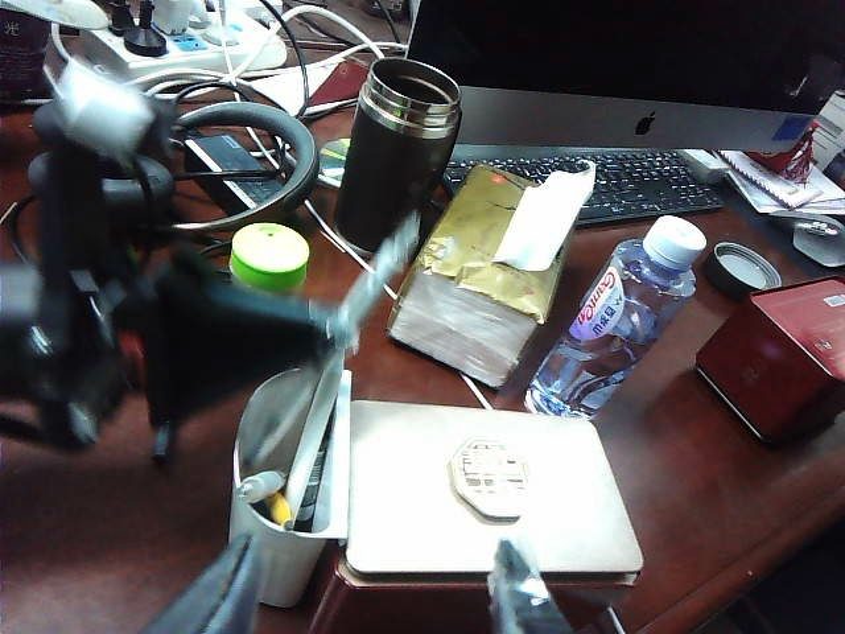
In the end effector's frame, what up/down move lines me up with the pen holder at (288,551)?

Down by 0.156 meters

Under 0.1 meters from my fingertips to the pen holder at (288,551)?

No

